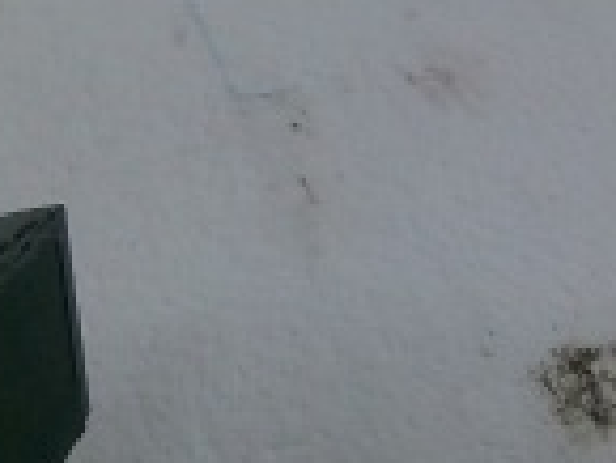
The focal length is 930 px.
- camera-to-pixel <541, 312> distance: 16.5 cm
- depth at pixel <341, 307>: 16.2 cm
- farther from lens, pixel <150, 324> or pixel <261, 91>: pixel <261, 91>
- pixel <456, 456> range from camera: 14.9 cm
